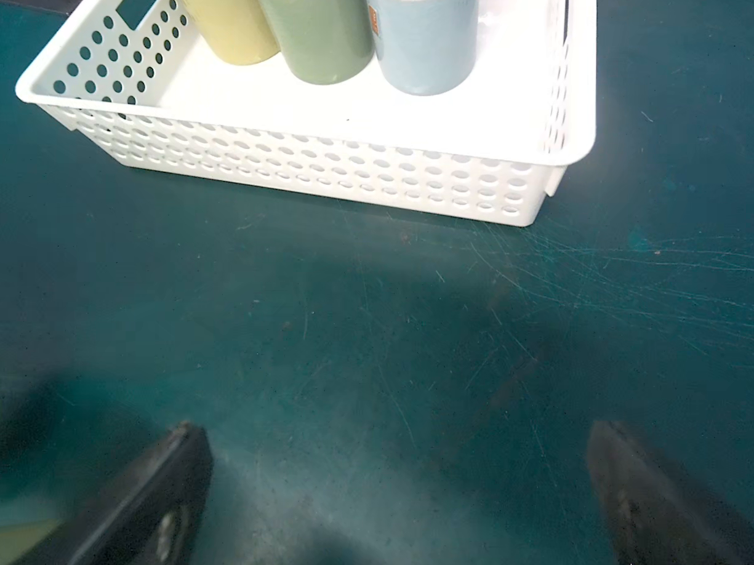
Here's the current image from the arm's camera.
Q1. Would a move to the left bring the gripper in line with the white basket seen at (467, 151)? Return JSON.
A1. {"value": false}

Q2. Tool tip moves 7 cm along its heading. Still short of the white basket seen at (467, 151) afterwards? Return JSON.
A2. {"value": true}

